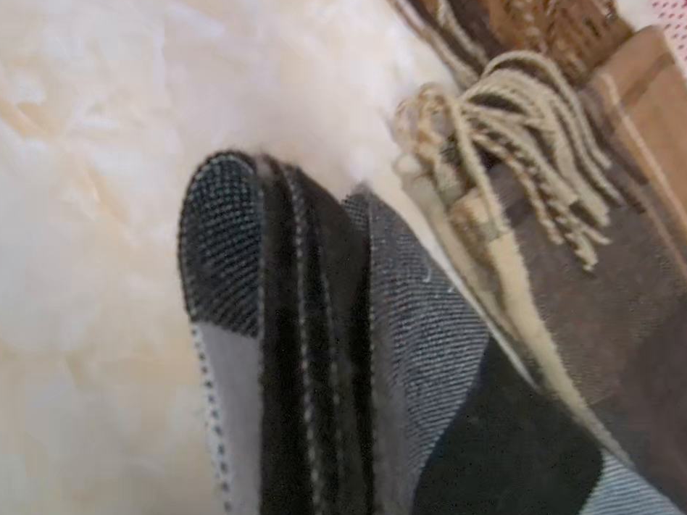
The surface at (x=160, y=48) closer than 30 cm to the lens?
yes
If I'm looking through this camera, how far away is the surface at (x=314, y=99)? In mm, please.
226
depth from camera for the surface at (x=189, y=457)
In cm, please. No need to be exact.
15
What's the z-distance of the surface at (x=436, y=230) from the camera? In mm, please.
231
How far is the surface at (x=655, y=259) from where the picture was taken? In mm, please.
257
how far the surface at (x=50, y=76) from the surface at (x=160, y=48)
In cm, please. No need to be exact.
4
